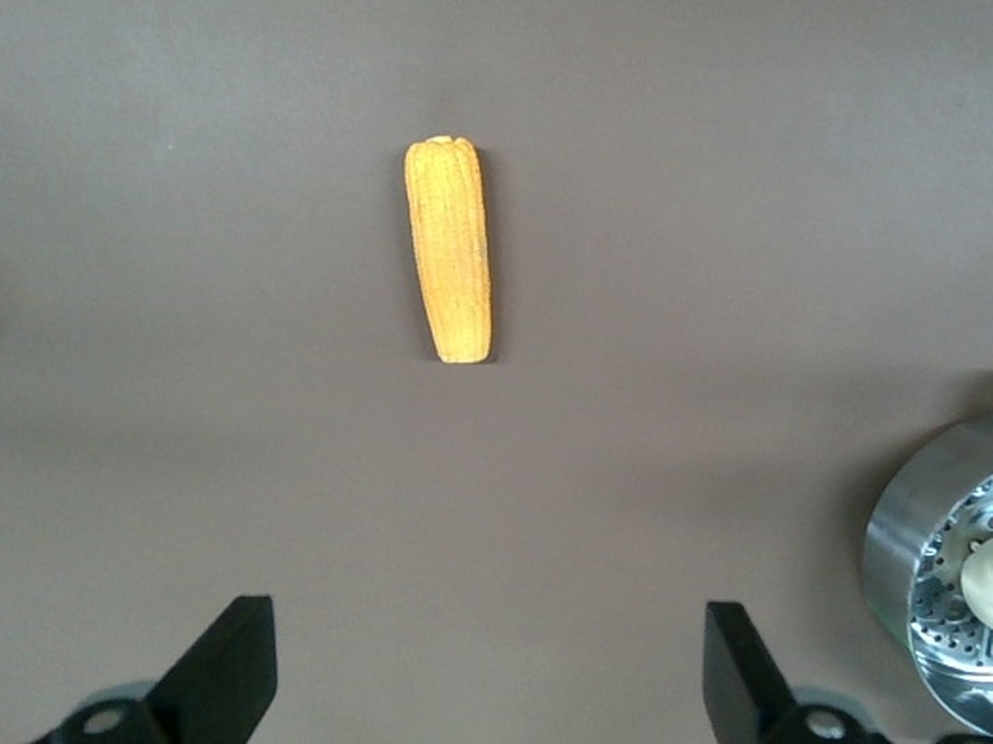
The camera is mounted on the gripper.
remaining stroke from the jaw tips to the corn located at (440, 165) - 332 mm.
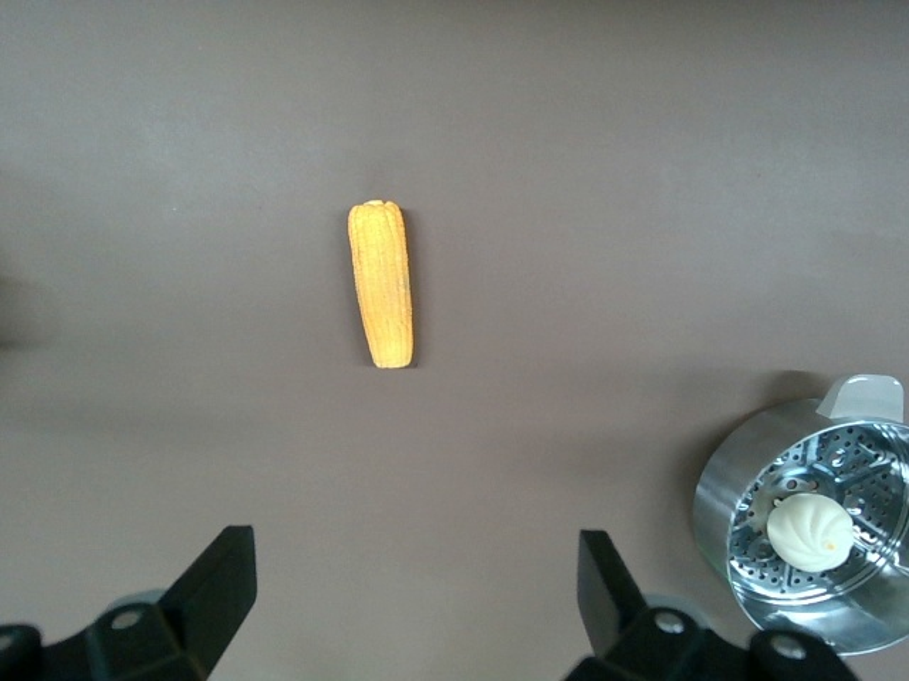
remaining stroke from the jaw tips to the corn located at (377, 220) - 338 mm.
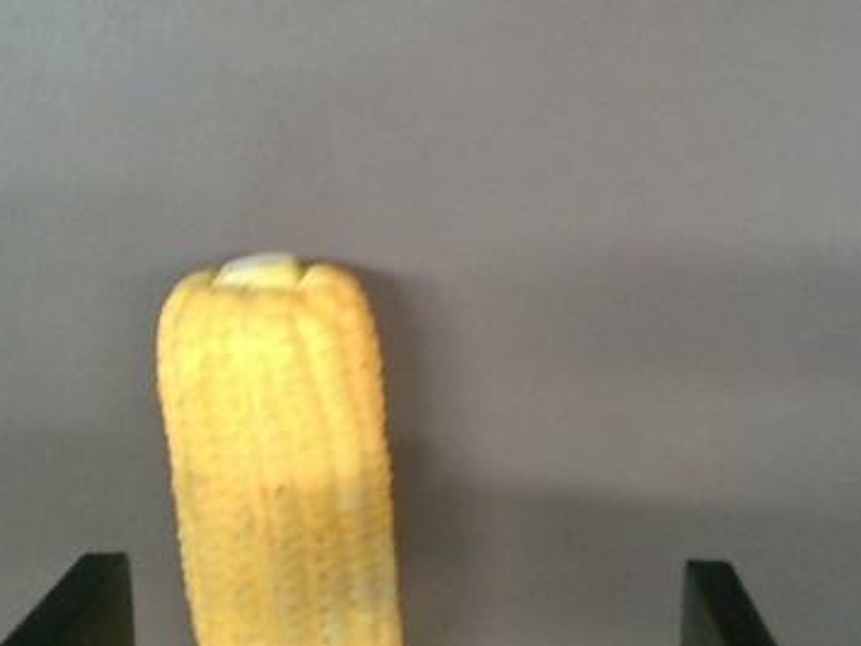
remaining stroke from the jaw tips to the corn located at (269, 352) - 39 mm.
